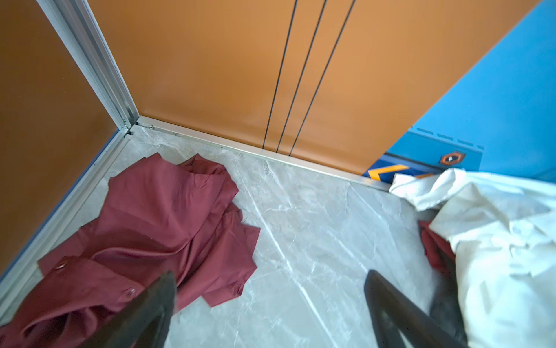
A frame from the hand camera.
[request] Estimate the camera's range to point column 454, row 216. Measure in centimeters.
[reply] The depth is 40.0cm.
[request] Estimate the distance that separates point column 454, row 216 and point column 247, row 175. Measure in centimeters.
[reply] About 44.0cm apart.
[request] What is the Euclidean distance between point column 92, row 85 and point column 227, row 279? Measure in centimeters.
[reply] 43.5cm
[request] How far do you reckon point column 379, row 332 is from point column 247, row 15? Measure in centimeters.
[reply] It comes to 35.4cm.
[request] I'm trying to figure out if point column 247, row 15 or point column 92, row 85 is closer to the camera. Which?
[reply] Point column 247, row 15 is closer.
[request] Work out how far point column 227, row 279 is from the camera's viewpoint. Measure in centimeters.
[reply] Around 30.1cm.
